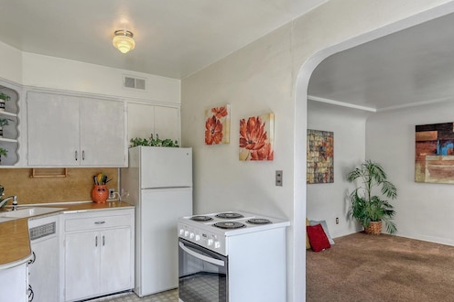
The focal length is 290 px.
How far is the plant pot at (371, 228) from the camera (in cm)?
577.7
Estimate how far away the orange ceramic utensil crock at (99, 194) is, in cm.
354.1
